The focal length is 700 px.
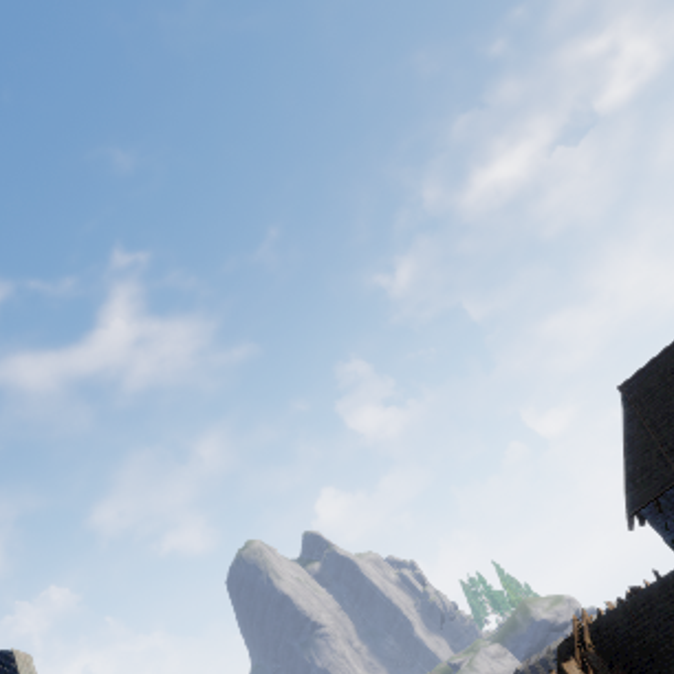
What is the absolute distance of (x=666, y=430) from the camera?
40966 mm

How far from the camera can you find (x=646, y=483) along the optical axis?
40680 millimetres

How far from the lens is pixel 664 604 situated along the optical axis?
126ft

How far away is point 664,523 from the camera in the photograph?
40.3 m
